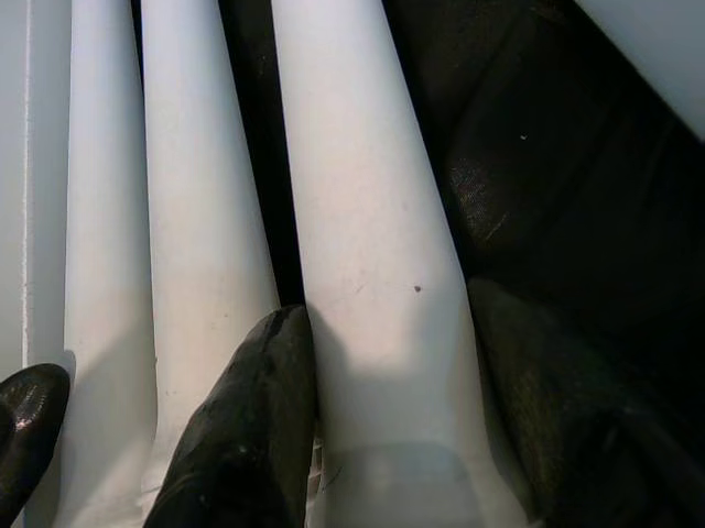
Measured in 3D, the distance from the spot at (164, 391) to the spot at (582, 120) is 11 cm.
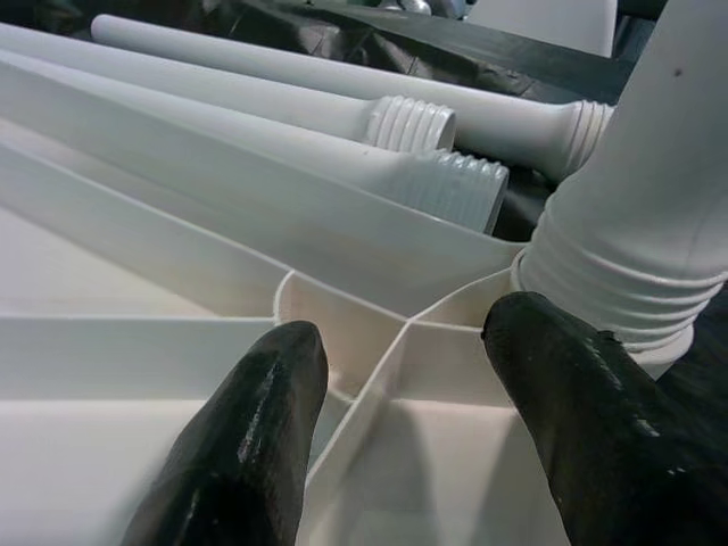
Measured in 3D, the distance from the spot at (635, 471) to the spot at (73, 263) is 19 cm.
